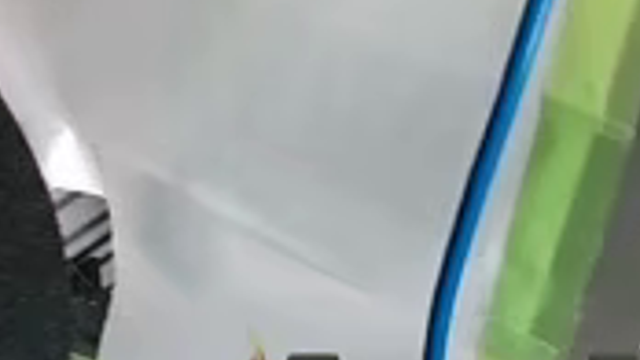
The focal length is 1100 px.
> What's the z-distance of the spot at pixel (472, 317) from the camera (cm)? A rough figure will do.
53 cm
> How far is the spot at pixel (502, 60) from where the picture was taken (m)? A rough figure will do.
0.45 m
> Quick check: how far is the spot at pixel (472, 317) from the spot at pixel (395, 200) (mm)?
68 mm
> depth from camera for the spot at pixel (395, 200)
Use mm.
531 mm
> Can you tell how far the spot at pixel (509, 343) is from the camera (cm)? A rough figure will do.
52 cm
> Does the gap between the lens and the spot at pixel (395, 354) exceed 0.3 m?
yes
